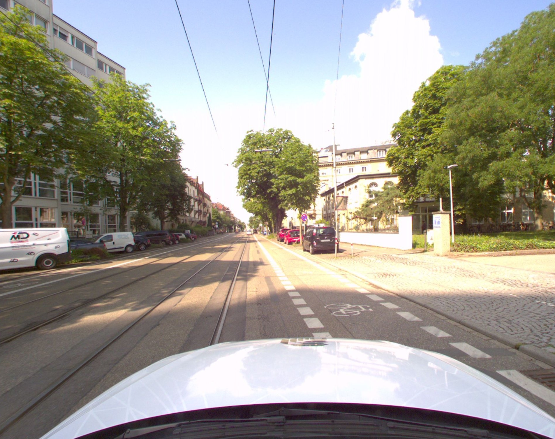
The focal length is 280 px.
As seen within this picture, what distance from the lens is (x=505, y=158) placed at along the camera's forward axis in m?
16.8

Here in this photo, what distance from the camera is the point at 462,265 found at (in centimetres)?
967

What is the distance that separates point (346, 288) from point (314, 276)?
1.89 meters

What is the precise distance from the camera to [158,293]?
7.27 m

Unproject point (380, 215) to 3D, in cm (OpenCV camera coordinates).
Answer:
(1109, -36, 2936)

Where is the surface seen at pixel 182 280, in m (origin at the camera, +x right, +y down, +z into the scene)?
(-2.90, 1.89, 8.97)

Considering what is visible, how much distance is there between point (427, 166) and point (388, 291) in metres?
17.1

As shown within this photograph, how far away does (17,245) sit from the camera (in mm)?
13423

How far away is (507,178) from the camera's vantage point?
48.5 ft

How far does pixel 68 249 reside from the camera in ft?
48.1

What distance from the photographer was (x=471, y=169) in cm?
1881

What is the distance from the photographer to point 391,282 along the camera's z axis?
8.16 m

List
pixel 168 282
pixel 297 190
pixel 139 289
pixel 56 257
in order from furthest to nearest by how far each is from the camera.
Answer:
pixel 297 190
pixel 56 257
pixel 168 282
pixel 139 289

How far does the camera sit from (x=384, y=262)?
1206 cm

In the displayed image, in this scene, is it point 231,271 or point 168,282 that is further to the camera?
point 231,271

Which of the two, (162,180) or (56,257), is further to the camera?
(162,180)

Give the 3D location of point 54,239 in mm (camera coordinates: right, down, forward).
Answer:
(-10560, 958, 14369)

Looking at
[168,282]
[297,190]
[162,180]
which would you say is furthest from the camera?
[162,180]

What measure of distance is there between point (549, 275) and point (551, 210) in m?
31.1

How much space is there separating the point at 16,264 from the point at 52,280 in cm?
486

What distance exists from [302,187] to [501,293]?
18.3 m

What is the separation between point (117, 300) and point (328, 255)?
1138 cm

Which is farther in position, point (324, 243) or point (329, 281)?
point (324, 243)
